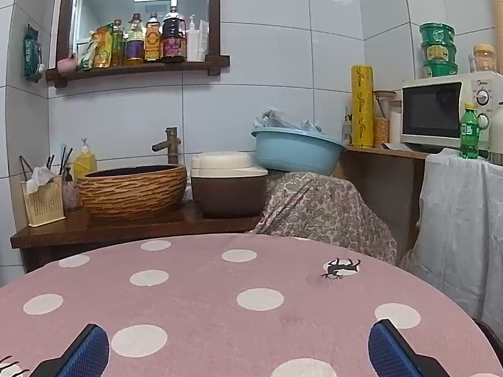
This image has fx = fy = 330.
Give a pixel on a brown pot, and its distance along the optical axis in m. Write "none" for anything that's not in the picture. [230, 190], 0.919m
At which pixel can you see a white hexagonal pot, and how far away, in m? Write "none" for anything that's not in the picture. none
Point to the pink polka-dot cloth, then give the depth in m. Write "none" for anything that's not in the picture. [216, 353], 0.351m
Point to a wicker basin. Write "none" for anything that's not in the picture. [131, 190]
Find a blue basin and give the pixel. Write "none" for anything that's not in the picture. [295, 149]
